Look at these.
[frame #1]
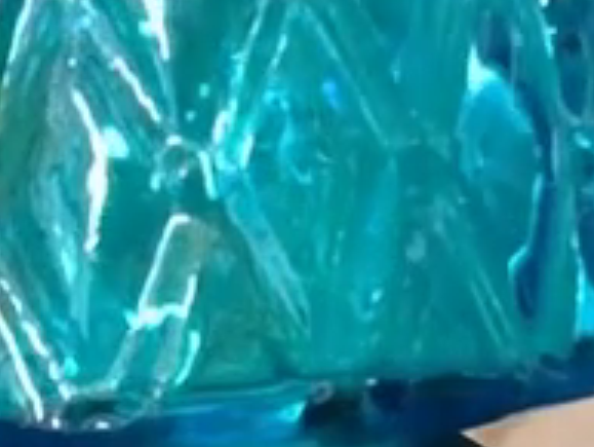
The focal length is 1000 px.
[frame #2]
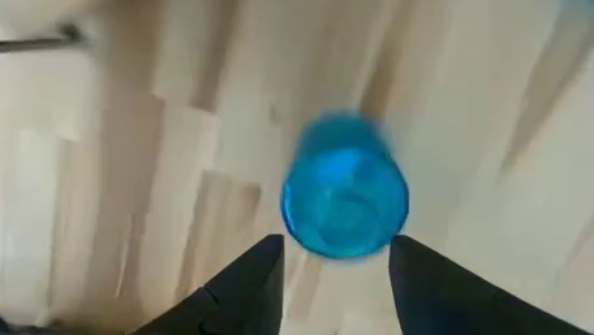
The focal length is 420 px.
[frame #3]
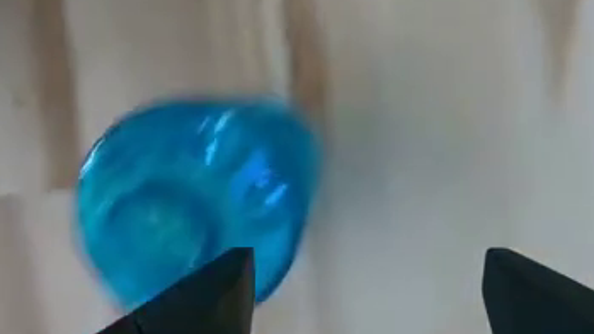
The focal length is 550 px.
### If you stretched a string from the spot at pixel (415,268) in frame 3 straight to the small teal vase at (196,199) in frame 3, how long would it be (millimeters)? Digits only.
126

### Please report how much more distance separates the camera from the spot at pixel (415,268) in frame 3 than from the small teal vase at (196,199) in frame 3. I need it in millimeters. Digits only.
94

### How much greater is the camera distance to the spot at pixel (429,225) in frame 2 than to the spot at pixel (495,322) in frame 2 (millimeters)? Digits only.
233

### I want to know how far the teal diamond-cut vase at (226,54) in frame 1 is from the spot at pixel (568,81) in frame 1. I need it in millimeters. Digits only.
26

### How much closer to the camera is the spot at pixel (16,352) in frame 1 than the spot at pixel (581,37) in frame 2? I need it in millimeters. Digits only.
191

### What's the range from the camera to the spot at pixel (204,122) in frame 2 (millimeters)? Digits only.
283

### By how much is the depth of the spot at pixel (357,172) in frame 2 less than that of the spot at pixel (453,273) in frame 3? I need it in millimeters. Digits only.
44

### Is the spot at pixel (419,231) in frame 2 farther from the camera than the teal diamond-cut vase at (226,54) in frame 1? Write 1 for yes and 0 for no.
1

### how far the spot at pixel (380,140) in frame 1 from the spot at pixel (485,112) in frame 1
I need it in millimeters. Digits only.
9

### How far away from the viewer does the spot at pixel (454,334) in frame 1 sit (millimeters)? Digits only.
64

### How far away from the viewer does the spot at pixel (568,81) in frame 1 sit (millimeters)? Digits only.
74

